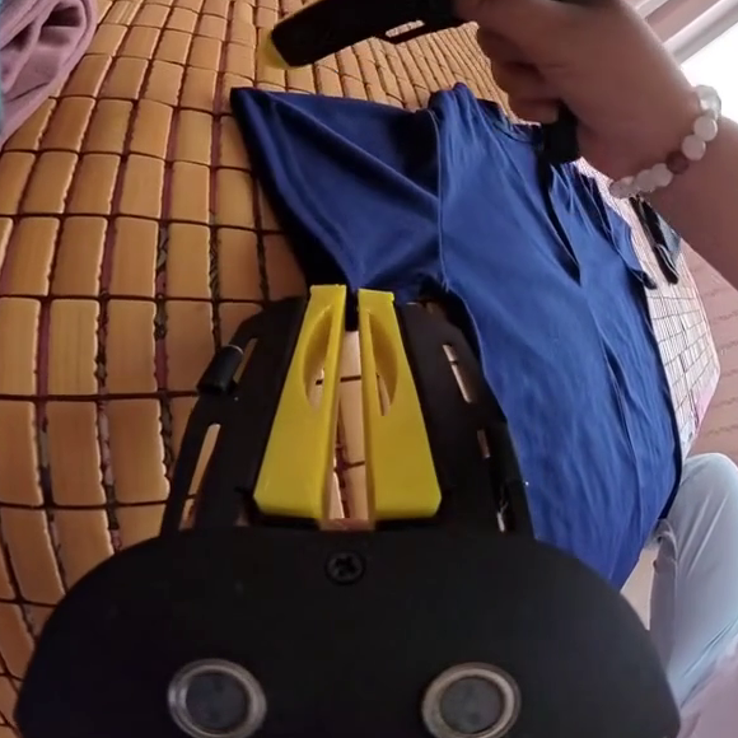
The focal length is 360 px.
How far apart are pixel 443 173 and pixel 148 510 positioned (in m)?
0.279

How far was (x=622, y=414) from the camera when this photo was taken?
34.3 cm

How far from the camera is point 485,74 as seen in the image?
0.404m

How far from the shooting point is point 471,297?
0.240 m

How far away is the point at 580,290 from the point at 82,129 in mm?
450

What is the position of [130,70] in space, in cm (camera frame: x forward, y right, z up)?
(13.4, -14.8, 17.1)

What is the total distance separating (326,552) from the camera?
55 millimetres

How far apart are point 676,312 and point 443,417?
0.900 m

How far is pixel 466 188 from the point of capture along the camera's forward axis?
27.4 centimetres

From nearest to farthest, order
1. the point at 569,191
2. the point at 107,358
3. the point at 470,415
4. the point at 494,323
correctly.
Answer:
the point at 470,415, the point at 107,358, the point at 494,323, the point at 569,191

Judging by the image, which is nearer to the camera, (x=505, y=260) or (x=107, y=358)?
(x=107, y=358)

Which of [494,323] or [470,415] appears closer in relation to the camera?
[470,415]

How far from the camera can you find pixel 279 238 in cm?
17.6

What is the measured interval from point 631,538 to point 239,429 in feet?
1.439

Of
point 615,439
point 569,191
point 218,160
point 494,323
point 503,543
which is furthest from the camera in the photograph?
point 569,191

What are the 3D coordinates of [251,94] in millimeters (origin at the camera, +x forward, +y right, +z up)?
(168, -74, 165)

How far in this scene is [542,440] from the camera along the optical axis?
25.5 cm

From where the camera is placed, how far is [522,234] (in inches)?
12.11

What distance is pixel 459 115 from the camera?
0.947 feet

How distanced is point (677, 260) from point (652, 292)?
1.318 feet

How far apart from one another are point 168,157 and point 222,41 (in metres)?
0.127

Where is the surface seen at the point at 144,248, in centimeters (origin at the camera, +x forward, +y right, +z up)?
(13.5, -10.2, 4.9)
